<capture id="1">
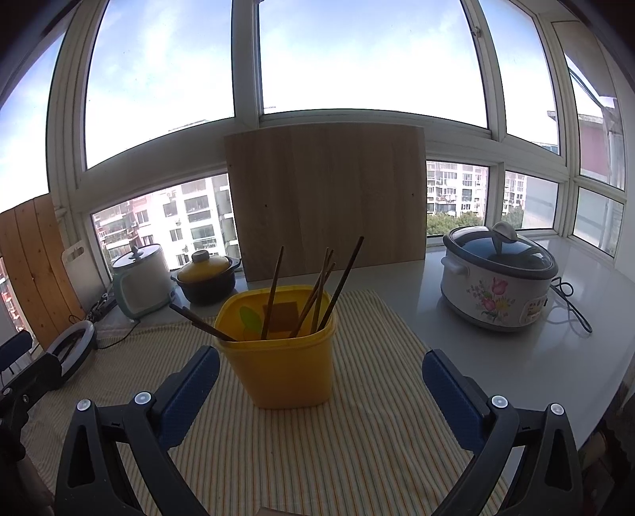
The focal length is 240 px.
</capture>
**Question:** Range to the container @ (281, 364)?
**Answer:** 25.2 centimeters.

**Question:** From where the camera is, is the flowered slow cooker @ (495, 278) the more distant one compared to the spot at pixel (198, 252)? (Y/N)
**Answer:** N.

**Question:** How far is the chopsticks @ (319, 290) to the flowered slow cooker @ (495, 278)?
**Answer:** 30.4 centimeters.

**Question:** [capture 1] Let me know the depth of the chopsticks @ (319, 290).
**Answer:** 31.3 centimeters.

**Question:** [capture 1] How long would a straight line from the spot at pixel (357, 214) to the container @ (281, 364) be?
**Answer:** 49.9 centimeters.

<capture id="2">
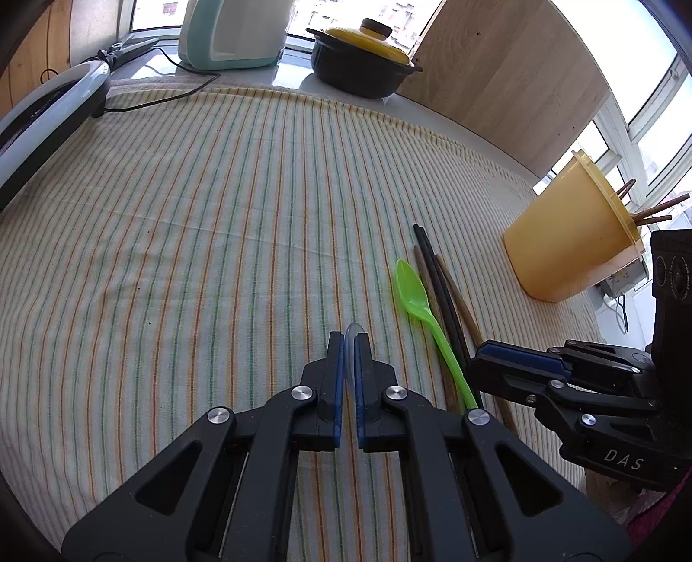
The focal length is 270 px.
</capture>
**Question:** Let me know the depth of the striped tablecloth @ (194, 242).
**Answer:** 13.1 centimeters.

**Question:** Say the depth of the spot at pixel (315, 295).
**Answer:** 14.5 centimeters.

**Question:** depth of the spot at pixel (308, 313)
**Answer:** 13.8 centimeters.

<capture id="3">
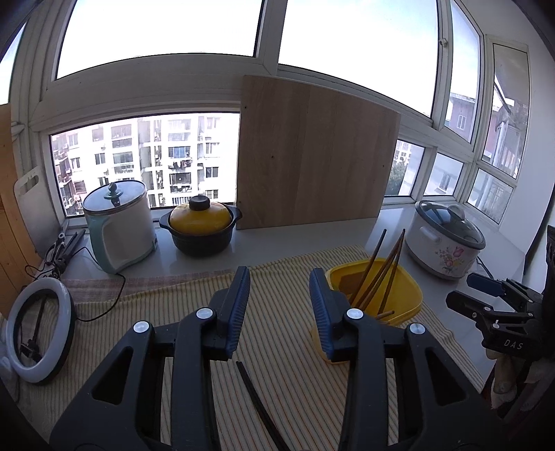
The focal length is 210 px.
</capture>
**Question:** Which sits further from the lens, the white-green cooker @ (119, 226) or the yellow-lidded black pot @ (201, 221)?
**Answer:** The yellow-lidded black pot.

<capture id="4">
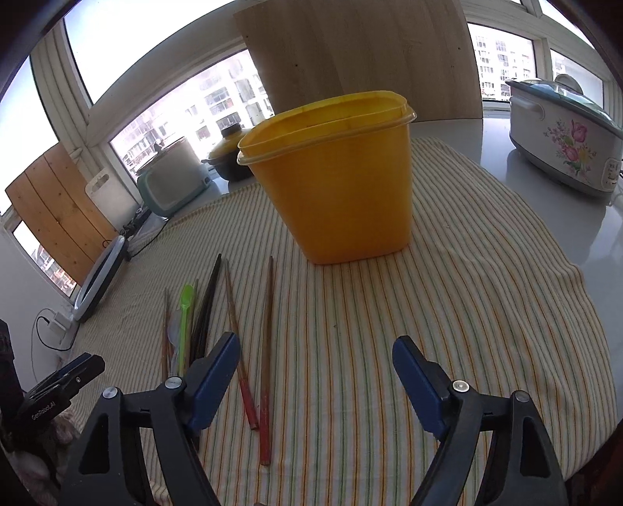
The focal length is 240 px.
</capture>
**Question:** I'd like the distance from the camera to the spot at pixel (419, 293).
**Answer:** 19.6 centimeters.

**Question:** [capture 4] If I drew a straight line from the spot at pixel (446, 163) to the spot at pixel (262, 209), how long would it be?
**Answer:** 30.8 centimeters.

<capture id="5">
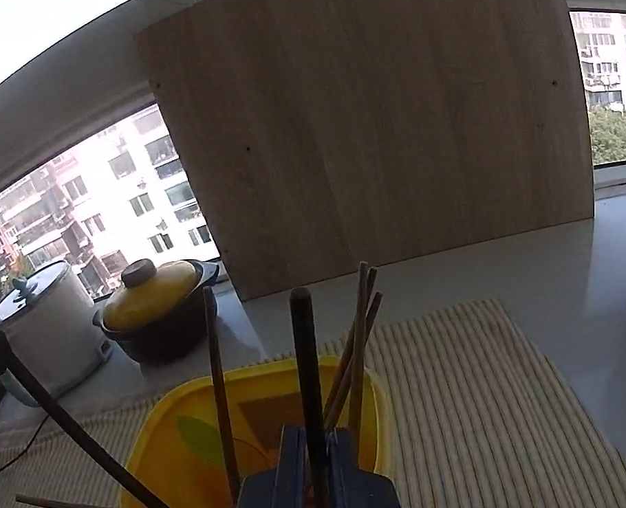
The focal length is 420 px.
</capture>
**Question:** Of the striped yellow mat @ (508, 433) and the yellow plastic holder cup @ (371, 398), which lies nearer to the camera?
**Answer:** The yellow plastic holder cup.

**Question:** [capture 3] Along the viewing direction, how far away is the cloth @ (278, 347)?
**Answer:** 30.4 centimeters.

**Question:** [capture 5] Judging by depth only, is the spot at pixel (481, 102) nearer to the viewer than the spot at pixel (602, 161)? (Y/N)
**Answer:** Y.

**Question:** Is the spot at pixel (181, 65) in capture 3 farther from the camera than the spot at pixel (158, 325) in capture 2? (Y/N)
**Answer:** Y.

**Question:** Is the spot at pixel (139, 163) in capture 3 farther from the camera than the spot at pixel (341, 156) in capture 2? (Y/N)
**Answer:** Y.

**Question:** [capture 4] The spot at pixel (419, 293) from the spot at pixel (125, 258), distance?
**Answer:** 59.1 centimeters.

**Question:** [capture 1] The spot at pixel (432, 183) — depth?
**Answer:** 75.2 centimeters.

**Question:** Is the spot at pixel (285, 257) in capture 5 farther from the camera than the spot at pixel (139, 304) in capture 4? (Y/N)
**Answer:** Y.

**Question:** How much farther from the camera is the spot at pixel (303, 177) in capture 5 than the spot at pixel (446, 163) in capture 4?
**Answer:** 22.2 centimeters.

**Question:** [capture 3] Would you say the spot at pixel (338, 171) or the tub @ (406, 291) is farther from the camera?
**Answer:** The spot at pixel (338, 171).

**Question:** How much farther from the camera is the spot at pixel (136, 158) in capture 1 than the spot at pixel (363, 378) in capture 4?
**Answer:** 34.5 centimeters.

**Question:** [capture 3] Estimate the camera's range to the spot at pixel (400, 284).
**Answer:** 29.1 centimeters.

